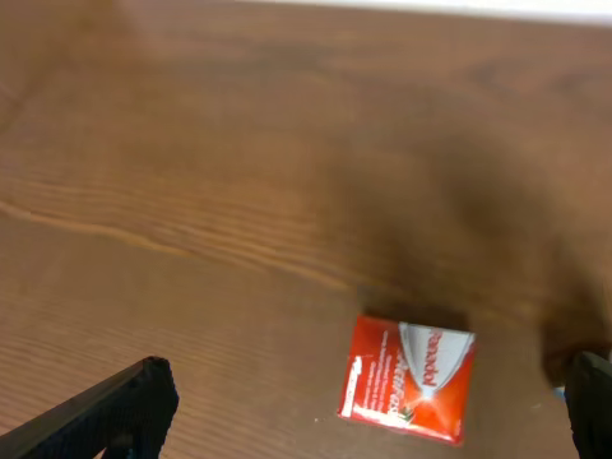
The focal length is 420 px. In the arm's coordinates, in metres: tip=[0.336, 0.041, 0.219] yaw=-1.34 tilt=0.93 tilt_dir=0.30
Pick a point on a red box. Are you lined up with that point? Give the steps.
Red box: at (406, 386)
Going straight down, the gripper lands at: (386, 419)
Gap right in the picture ~ 0.014 m
Gap up in the picture ~ 0.019 m
Picture right, in the arm's axes = (cos(yaw), sin(yaw)) = (cos(-1.34), sin(-1.34)) = (0.229, -0.973)
Picture up, in the arm's axes = (-sin(yaw), cos(yaw)) = (0.973, 0.229)
Move = gap right * picture right + gap up * picture up = 0.014 * (0.229, -0.973) + 0.019 * (0.973, 0.229) = (0.022, -0.009) m
Goal = tip + move = (0.336, 0.041) + (0.022, -0.009) = (0.358, 0.032) m
Length of the move = sqrt(0.022**2 + (-0.009)**2) = 0.024 m
Lined up (within 0.02 m)? 0.024 >= 0.02, so no
